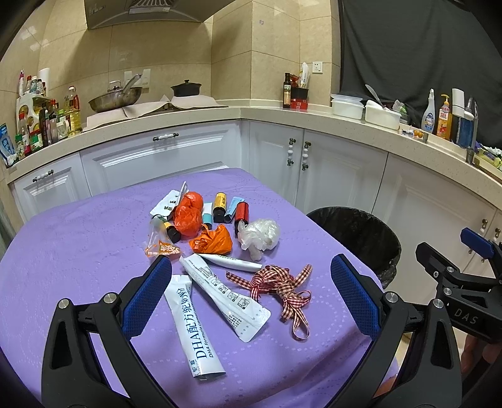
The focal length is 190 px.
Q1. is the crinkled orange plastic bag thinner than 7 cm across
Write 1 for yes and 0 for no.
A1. 1

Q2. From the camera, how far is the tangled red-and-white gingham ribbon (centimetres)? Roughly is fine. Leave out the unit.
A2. 20

